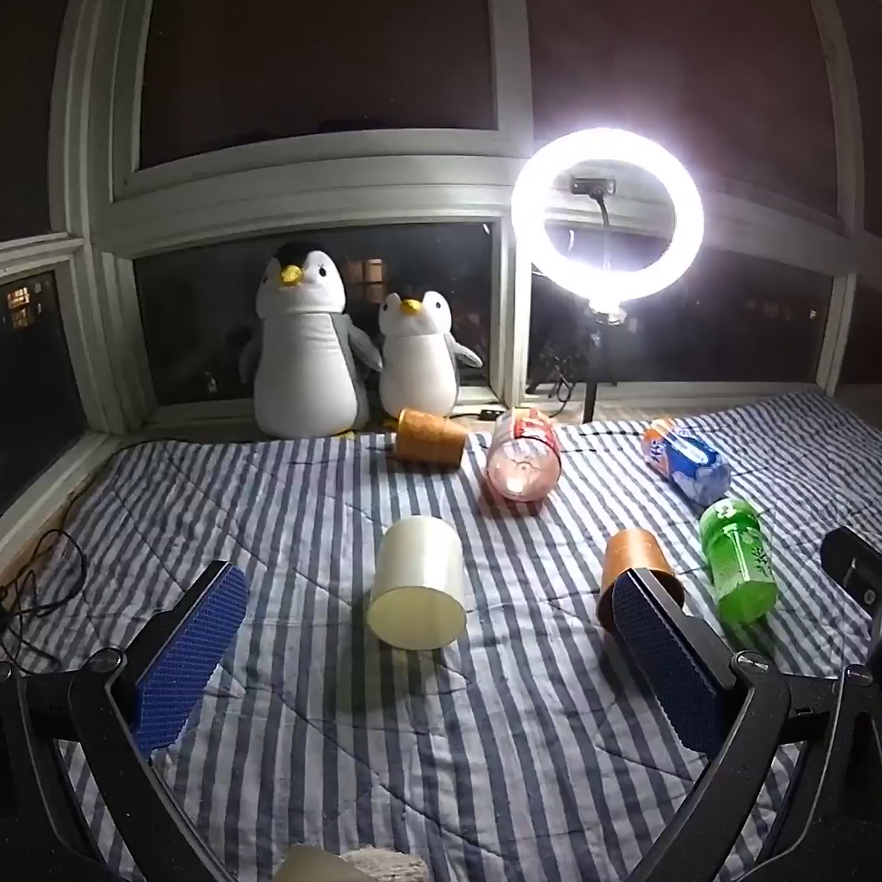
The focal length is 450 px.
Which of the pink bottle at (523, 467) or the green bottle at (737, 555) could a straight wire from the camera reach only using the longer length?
the pink bottle

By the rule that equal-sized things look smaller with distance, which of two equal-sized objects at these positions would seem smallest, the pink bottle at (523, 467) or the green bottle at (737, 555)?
the pink bottle

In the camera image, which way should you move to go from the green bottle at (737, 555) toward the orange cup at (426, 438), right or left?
left

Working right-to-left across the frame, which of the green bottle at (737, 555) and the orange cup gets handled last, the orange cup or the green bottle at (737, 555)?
the orange cup

